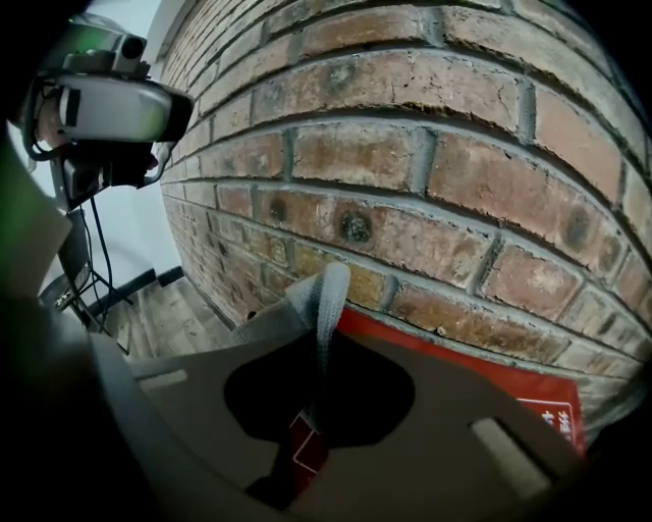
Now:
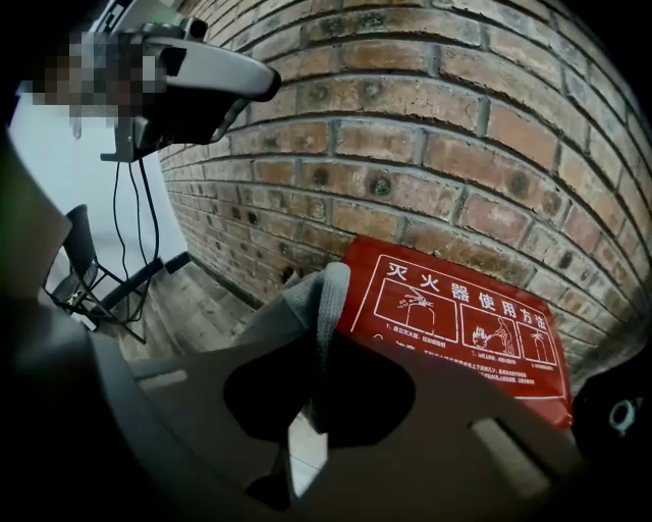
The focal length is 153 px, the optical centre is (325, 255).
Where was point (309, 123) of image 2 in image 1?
[262, 137]
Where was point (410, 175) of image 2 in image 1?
[403, 212]
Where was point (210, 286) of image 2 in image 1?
[198, 306]
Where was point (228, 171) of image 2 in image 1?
[200, 195]
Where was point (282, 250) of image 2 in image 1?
[251, 289]
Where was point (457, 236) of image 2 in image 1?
[476, 310]
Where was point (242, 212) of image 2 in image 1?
[214, 241]
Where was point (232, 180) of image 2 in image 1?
[203, 205]
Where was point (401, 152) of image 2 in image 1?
[389, 171]
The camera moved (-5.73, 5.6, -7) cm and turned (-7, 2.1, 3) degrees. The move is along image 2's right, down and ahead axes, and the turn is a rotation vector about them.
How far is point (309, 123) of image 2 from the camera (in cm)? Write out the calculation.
Match in image 1: (262, 137)
Lens distortion: too large to triangulate
Depth ~ 19.0 cm
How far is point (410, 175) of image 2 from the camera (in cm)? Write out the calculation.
Match in image 1: (403, 212)
Lens distortion: too large to triangulate
Depth ~ 17.3 cm
